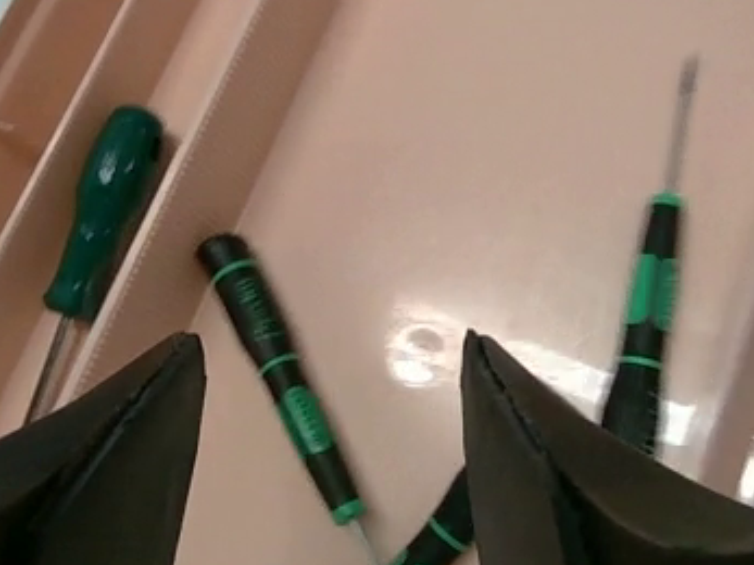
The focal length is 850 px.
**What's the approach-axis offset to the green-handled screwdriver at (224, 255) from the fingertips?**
9.2cm.

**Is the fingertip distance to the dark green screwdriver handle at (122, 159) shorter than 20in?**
Yes.

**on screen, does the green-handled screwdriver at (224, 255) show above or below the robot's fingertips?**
Above.

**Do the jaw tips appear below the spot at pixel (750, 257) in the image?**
Yes.

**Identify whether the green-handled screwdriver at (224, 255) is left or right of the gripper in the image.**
Left.

